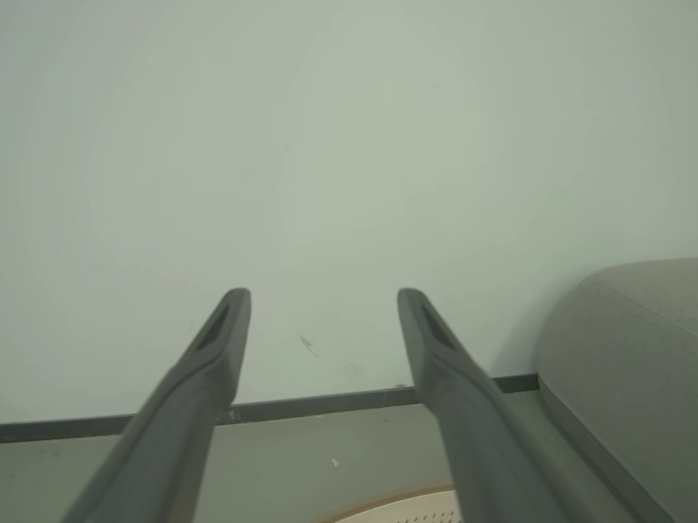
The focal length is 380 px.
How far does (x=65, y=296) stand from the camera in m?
0.57

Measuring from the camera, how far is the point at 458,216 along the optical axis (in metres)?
0.63

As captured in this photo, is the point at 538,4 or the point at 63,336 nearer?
the point at 538,4

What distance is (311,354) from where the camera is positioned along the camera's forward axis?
2.315ft

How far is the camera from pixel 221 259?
58.9 cm

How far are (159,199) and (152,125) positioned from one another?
0.343 feet

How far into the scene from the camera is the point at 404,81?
0.53 meters

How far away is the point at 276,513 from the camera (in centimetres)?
57.2

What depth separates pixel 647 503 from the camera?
0.54m

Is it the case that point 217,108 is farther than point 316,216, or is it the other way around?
point 316,216

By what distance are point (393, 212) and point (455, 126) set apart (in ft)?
0.53

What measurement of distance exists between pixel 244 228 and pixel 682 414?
638 mm

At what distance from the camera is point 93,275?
0.56 m

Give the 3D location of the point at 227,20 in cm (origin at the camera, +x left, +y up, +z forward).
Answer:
(15.4, 30.9, 45.2)

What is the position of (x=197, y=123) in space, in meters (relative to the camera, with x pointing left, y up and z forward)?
(0.209, 0.192, 0.497)

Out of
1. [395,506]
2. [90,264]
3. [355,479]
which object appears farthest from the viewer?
[355,479]

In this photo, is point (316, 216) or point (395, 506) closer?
point (395, 506)

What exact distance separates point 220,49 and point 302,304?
0.41 m

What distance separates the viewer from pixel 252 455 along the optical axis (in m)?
0.65

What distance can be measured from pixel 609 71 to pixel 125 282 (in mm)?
822

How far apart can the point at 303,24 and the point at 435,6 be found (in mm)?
180

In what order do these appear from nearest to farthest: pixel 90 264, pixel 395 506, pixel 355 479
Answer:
pixel 395 506 → pixel 90 264 → pixel 355 479

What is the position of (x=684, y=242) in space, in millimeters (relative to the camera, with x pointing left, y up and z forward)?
(-662, 37, 745)
